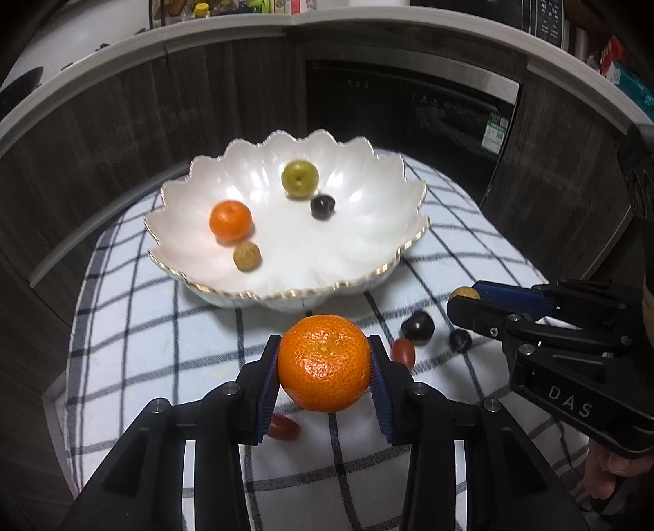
Between the point at [199, 241] and the point at [410, 175], the nearer to the camera turns out to be the point at [199, 241].
Between the point at [241, 420] and the point at [328, 146], the nearer to the camera turns out to be the point at [241, 420].
Between the point at [111, 287] and the point at [236, 81], the nearer to the camera turns out to be the point at [111, 287].
The point at [236, 81] lies at a distance from the point at [199, 241] of about 0.56 metres.
Measured from the camera, the point at [396, 246] is 0.21 metres away.
Between the point at [328, 146] and the point at [396, 246], the distance is 0.19 metres.
